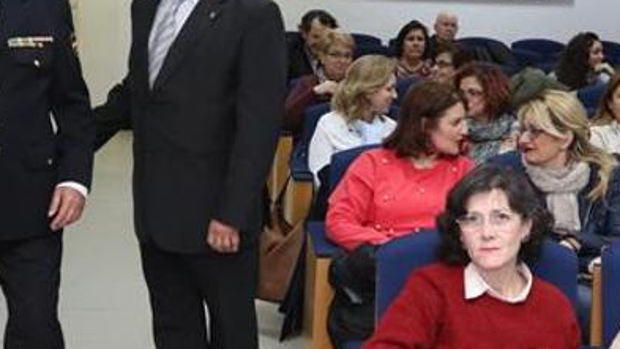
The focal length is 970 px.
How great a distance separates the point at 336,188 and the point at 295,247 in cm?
66

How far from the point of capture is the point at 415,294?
7.27ft

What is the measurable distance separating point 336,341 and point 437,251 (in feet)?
2.12

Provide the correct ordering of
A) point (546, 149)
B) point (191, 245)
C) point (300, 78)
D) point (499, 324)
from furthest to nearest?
1. point (300, 78)
2. point (546, 149)
3. point (191, 245)
4. point (499, 324)

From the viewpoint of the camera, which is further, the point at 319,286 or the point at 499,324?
the point at 319,286

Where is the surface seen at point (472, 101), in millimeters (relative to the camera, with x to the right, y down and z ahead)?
(705, -318, 4294)

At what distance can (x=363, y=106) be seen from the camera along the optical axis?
404 centimetres

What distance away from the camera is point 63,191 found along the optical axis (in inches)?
97.5

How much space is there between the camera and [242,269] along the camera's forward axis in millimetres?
2777

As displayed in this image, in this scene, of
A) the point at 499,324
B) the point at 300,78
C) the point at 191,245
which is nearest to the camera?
the point at 499,324

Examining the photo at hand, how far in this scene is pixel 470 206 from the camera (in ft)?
7.31

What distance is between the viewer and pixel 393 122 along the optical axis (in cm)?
428

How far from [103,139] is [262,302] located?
69.1 inches

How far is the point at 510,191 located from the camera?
2216 millimetres

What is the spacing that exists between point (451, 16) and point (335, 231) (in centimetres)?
558

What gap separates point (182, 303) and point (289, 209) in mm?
1203

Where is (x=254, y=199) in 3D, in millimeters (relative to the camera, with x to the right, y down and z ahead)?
(-151, 68, 2627)

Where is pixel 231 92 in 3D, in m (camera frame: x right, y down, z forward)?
(-0.21, -0.22, 2.60)

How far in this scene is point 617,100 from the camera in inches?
170

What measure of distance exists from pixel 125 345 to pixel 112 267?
3.48ft

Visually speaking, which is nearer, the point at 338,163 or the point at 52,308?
the point at 52,308

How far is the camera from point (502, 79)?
169 inches
